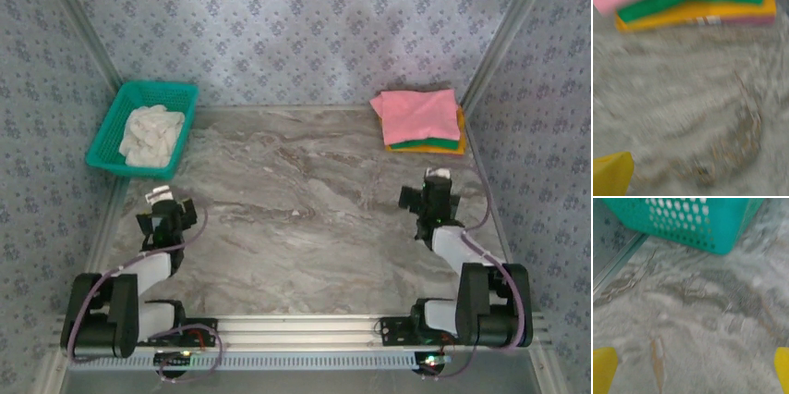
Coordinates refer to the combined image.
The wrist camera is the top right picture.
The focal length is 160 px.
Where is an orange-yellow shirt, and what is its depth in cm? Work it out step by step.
Position in the image: (734, 10)
Opposite edges: (615, 17), (775, 6)
Apparent size = sqrt((775 - 615)**2 + (17 - 6)**2) = 160 px
Physical size ~ 23.7 cm
Distance from the camera = focal length * physical size / apparent size = 160 * 23.7 / 160 = 23.7 cm
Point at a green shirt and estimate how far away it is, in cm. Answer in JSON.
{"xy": [644, 12], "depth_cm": 21.2}
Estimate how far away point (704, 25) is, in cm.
25.5
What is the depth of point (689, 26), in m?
0.250
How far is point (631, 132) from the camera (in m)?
0.171
